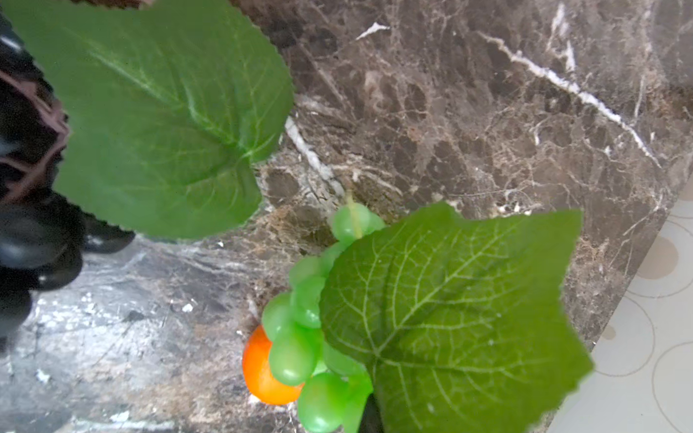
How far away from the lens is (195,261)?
16.5 cm

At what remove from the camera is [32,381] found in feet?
0.513

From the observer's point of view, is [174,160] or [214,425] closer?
[174,160]

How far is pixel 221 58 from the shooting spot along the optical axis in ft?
0.380

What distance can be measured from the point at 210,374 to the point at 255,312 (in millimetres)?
38

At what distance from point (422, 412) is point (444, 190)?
15.9cm

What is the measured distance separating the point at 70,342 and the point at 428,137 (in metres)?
0.193

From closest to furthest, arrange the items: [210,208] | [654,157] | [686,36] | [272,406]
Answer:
[210,208] < [272,406] < [686,36] < [654,157]

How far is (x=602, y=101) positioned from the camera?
9.43 inches

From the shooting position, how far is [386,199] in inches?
7.59

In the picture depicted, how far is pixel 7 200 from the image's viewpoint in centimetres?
11.6

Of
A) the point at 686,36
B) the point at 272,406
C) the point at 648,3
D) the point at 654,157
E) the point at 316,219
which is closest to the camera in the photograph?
the point at 316,219

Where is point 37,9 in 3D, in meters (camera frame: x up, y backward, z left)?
(0.047, -0.092, 0.074)

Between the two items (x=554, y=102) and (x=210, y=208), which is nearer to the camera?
(x=210, y=208)

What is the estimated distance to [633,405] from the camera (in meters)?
0.358

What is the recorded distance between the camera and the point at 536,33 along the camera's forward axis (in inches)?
7.81

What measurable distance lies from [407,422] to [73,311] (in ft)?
0.499

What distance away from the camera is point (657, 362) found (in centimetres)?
35.3

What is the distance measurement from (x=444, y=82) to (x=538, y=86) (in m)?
0.079

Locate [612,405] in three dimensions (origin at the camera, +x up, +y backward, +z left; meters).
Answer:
(-0.226, -0.374, -0.337)

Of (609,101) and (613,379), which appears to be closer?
(609,101)

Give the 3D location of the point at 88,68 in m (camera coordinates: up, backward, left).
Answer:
(0.037, -0.099, 0.067)

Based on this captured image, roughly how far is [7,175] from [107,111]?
0.142 feet
